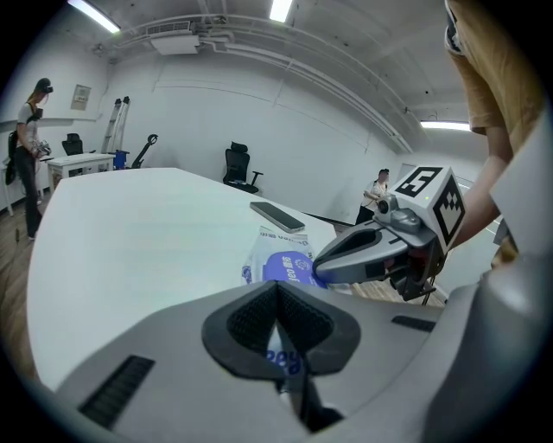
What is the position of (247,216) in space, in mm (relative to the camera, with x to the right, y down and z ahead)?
(-69, -5, 321)

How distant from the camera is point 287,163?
2.64m

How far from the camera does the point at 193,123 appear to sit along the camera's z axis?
1.93 meters

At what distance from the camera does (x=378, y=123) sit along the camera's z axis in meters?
2.22

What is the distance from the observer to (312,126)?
2391 millimetres

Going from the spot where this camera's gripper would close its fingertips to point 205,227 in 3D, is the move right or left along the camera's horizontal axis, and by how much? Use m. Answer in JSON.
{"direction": "left", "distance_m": 0.139}

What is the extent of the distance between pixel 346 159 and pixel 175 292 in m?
3.63

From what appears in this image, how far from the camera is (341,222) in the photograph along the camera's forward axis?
11.757ft

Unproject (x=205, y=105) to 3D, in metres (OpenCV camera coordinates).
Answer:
(-1.335, -2.151, 1.840)

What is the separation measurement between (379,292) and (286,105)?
3525 mm

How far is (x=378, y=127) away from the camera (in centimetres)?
262.2

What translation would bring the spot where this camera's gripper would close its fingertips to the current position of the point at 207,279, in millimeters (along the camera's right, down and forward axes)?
(-87, 17, 24)

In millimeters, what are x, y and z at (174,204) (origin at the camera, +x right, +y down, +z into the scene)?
(-239, -34, 265)

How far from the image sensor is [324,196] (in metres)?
3.14

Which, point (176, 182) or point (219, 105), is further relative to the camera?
point (219, 105)

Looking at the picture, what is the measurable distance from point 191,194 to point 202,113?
8.920 feet

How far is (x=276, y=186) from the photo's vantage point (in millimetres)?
2807

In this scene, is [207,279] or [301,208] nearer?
[207,279]

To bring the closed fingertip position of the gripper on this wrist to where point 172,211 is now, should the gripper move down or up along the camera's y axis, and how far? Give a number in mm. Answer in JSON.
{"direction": "up", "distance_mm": 69}

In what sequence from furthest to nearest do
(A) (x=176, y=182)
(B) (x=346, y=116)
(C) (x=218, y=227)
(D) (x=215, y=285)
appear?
(B) (x=346, y=116) > (A) (x=176, y=182) > (C) (x=218, y=227) > (D) (x=215, y=285)

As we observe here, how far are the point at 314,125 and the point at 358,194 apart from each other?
2.19m

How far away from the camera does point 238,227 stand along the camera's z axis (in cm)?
26.2

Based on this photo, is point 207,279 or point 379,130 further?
point 379,130

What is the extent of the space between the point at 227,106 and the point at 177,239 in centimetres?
289.6

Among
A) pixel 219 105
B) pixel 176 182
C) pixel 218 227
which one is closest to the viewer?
pixel 218 227

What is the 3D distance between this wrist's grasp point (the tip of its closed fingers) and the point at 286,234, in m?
0.18

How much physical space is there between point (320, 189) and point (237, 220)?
10.075 ft
